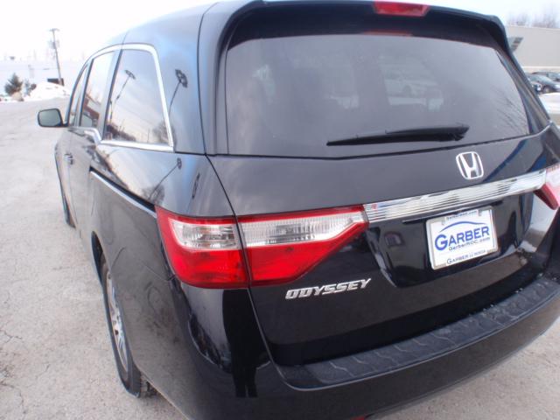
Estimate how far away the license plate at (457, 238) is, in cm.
148.4
